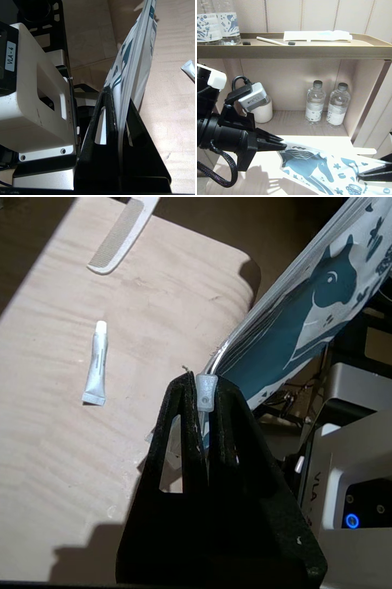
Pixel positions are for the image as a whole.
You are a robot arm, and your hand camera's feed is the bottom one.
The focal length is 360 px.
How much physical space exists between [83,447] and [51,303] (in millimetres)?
133

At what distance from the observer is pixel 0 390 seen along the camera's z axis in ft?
0.888

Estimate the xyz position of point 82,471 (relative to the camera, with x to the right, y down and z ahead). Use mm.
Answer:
(-87, 60, 264)

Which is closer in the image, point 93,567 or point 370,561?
point 93,567

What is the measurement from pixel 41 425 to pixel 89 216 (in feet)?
0.708

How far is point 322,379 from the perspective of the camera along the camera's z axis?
482 mm

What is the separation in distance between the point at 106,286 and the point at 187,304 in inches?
3.02

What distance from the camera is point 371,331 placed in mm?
509

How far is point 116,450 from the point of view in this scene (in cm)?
27.6

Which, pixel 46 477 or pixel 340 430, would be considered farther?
pixel 340 430

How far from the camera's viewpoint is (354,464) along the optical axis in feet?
1.137

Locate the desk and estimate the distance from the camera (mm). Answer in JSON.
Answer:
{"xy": [40, 425], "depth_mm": 268}

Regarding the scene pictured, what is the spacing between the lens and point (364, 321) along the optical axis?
0.510 metres

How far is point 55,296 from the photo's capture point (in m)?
0.310

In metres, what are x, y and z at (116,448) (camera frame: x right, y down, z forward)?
(-0.063, 0.044, 0.276)

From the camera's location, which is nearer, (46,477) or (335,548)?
(46,477)

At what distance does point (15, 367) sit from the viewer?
280mm

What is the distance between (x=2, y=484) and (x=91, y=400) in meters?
0.089
